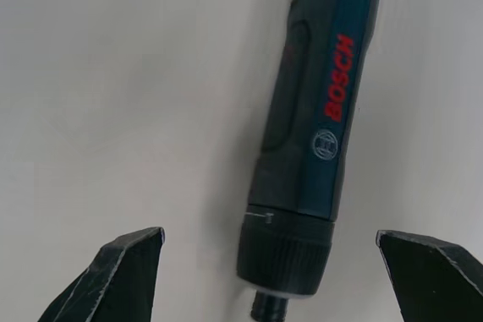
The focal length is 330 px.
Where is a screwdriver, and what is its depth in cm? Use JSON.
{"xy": [310, 152], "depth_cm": 11.8}
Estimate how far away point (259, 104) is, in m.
0.14
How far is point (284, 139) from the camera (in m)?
0.12
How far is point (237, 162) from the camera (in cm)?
13.9
